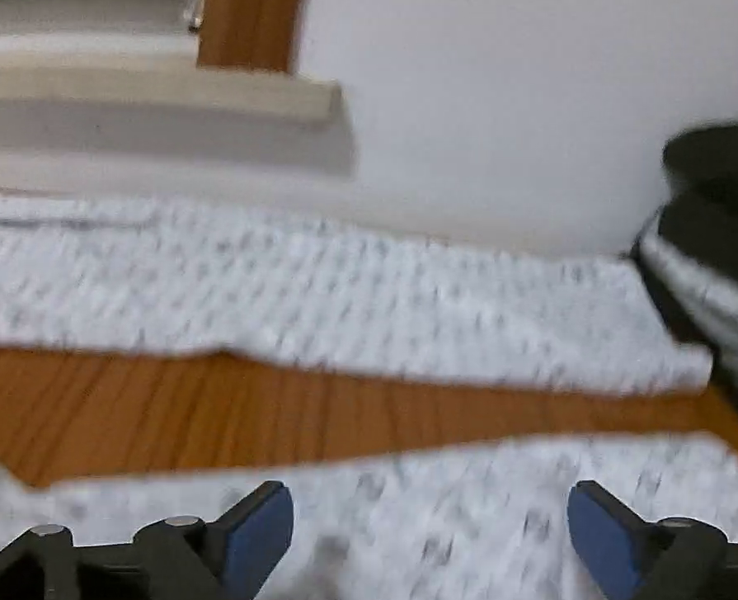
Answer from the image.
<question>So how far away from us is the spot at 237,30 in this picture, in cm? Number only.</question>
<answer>40.8</answer>
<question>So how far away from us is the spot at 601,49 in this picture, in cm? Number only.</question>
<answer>44.4</answer>
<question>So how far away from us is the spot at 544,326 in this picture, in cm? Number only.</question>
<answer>36.8</answer>
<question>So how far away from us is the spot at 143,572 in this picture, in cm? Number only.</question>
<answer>7.7</answer>
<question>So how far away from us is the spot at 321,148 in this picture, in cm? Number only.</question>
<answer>46.1</answer>
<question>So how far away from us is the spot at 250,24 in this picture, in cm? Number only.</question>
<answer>40.7</answer>
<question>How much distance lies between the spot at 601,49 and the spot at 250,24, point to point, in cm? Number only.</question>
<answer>27.2</answer>
